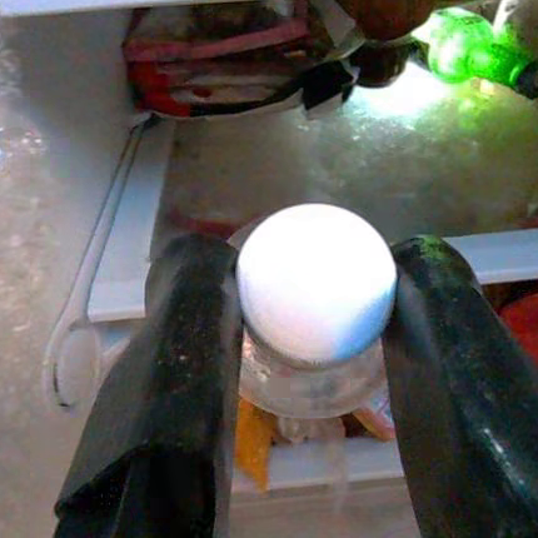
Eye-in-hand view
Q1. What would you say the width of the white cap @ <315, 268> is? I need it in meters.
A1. My estimate is 0.027 meters.

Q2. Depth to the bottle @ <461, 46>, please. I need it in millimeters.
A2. Estimated at 478 millimeters.

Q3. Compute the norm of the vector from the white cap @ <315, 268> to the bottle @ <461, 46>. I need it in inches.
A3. Around 18.2 inches.

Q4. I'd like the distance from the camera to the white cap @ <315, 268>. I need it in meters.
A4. Somewhere near 0.089 meters.

